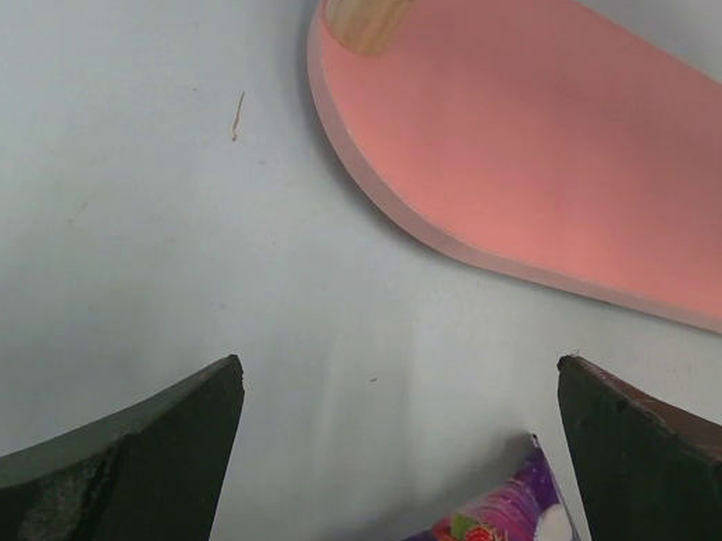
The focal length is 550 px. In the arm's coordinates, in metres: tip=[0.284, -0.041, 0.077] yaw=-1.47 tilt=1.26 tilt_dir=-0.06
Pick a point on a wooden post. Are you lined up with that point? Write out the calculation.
Wooden post: at (369, 2)
Spot straight below the gripper: (320, 406)
Gap right in the image ≈ -0.007 m (measured in the arm's xy plane; from this camera angle, the point appears right of the landing spot)
Gap up in the image ≈ 0.144 m
Image right, in the arm's axes = (cos(yaw), sin(yaw)) = (cos(-1.47), sin(-1.47)) = (0.101, -0.995)
Image up, in the arm's axes = (-sin(yaw), cos(yaw)) = (0.995, 0.101)
Move = gap right × image right + gap up × image up = -0.007 × (0.101, -0.995) + 0.144 × (0.995, 0.101) = (0.143, 0.022) m
Goal = tip + move = (0.284, -0.041) + (0.143, 0.022) = (0.427, -0.019) m
Length of the move = √(0.143² + 0.022²) = 0.145 m
Lined up (within 0.02 m)? 0.145 ≥ 0.02, so no
